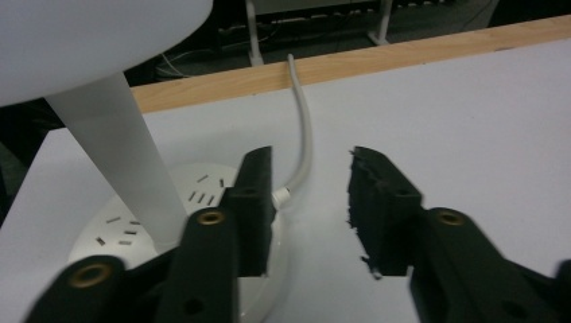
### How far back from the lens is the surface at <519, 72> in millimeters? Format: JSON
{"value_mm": 315}

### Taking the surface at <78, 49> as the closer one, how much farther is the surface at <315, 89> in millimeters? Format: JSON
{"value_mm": 254}

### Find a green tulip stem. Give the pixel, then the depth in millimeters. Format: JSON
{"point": null, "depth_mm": null}

